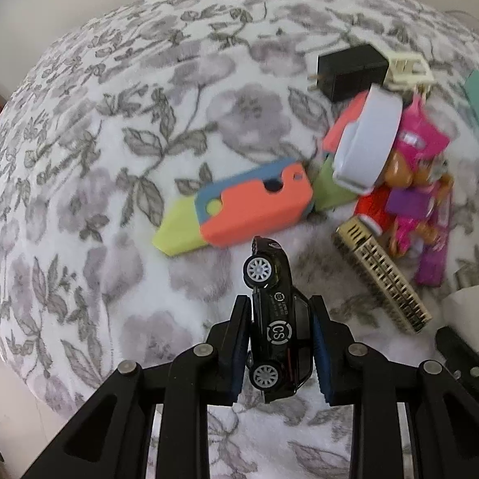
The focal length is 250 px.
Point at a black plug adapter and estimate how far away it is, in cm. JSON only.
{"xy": [352, 68], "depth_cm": 15.0}
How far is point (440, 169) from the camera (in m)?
0.11
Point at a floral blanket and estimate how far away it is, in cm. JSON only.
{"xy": [114, 162], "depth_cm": 18.0}
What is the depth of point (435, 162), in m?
0.11
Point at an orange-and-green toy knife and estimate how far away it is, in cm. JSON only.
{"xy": [237, 207], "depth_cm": 14.4}
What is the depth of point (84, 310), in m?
0.15
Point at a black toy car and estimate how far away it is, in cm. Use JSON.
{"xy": [278, 318], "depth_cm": 9.5}
